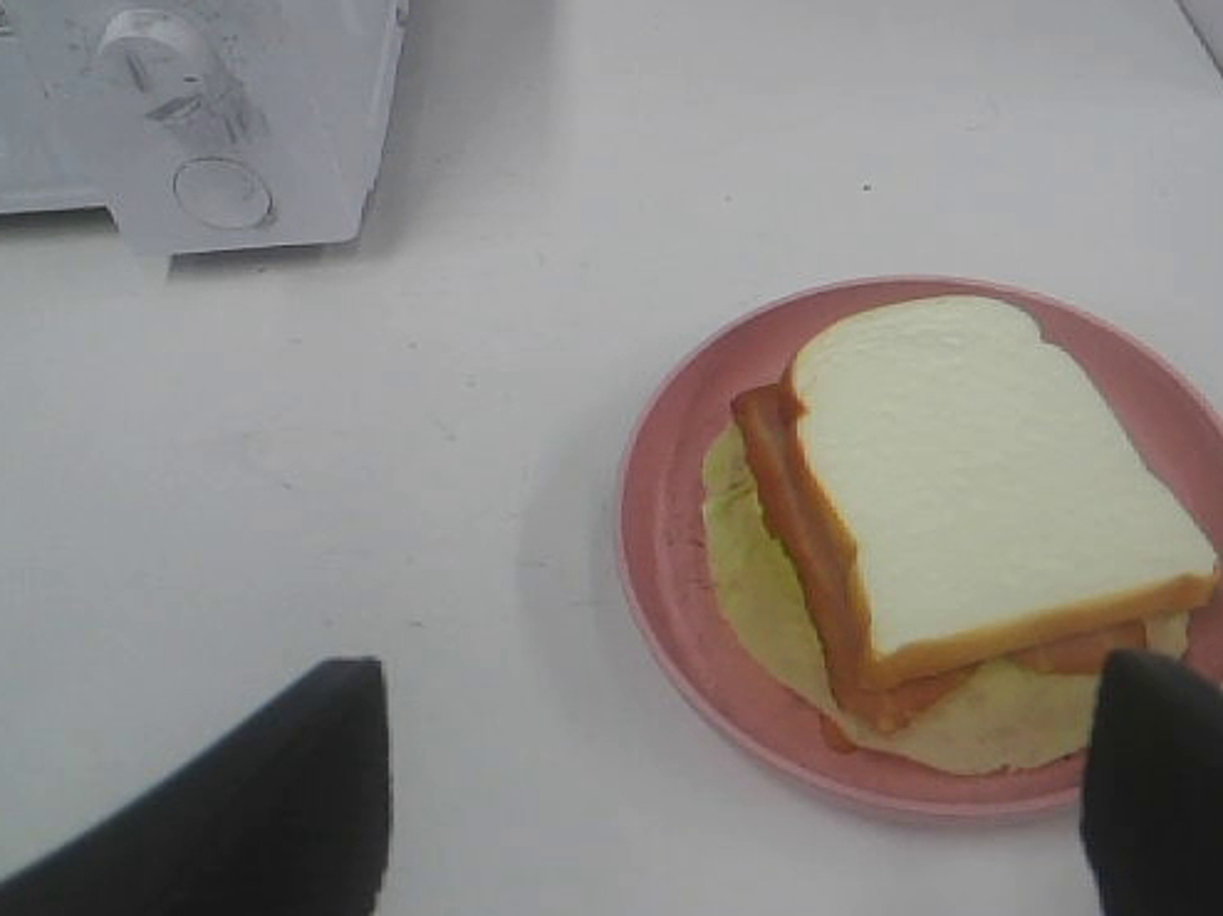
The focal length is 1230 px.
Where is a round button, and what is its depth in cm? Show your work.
Position in the image: (224, 191)
Opposite edges: (177, 194), (268, 194)
Size in pixels = 268 - 177 = 91 px
True size: about 3.5 cm
Distance = focal length * true size / size in pixels = 1230 * 3.5 / 91 = 47.3 cm
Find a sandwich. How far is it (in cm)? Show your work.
Position in the image: (949, 526)
Opposite edges: (778, 675), (1110, 412)
Size in pixels = sqrt((1110 - 778)^2 + (675 - 412)^2) = 424 px
True size: about 13.5 cm
Distance = focal length * true size / size in pixels = 1230 * 13.5 / 424 = 39.2 cm
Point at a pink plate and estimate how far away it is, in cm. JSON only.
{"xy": [1187, 444], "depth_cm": 42.0}
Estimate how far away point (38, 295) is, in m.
0.523
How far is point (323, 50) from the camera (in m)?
0.477
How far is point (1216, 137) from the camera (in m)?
0.568
